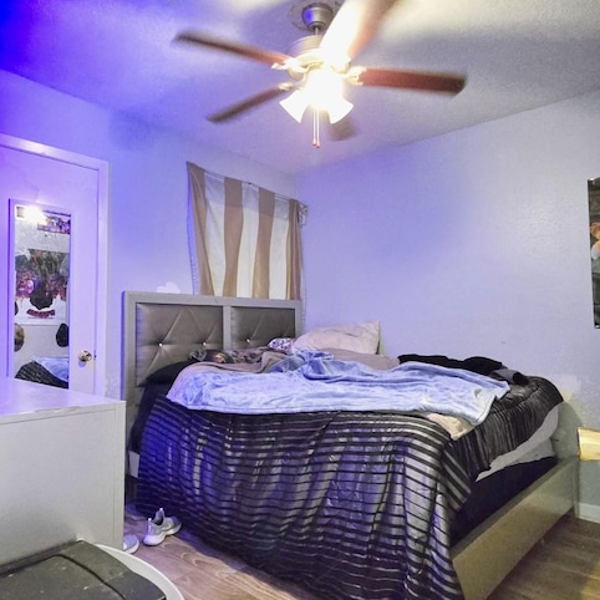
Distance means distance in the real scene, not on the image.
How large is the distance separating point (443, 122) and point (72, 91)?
2.40 m

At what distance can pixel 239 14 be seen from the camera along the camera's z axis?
204 cm

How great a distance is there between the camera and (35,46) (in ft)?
7.42

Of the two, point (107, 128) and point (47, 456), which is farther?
point (107, 128)

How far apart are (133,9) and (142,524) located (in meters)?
2.53

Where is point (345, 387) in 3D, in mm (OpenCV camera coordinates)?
(209, 406, 2044)

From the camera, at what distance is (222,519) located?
1992 millimetres

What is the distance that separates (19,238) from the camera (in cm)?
248

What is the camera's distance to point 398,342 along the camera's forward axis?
11.6ft

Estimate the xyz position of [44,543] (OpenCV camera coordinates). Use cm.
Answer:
(-61, 58, 103)

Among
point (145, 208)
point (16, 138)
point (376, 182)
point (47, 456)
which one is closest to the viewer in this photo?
point (47, 456)

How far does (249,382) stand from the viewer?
232cm

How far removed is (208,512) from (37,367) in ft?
4.32

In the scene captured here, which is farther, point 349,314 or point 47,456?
point 349,314

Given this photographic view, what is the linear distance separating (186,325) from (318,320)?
1323 mm

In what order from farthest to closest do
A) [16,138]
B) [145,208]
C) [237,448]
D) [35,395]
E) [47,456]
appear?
[145,208] → [16,138] → [237,448] → [35,395] → [47,456]

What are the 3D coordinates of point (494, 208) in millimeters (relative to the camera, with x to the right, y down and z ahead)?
(1348, -630, 3111)

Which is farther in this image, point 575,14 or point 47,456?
point 575,14

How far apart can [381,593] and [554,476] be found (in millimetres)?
1296

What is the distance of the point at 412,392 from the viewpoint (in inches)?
73.6

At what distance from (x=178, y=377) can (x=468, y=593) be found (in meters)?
1.73

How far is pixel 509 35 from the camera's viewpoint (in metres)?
2.18

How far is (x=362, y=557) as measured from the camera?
1.54 meters
